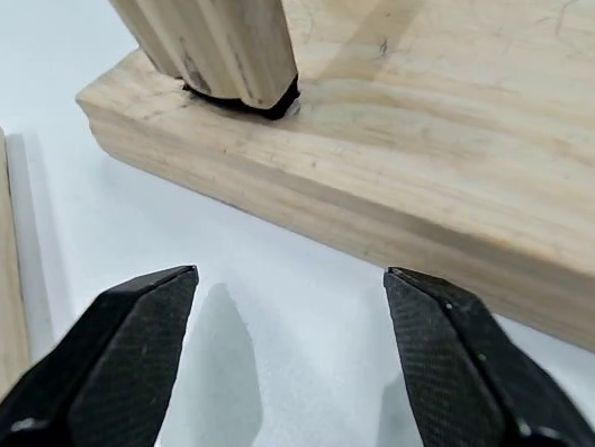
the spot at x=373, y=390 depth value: 3.7 inches
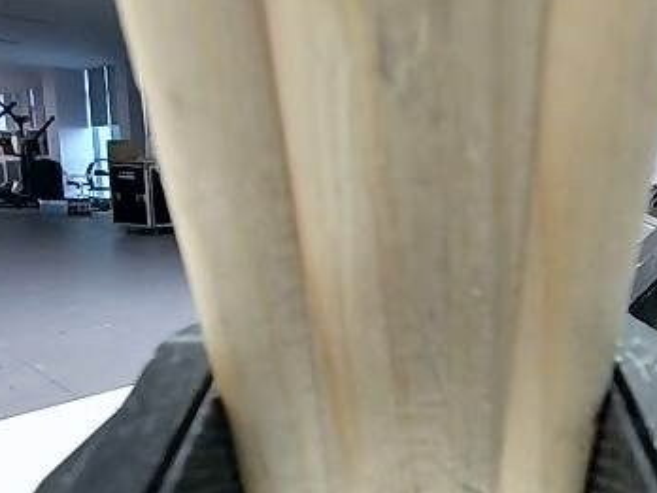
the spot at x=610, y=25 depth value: 1.9 inches
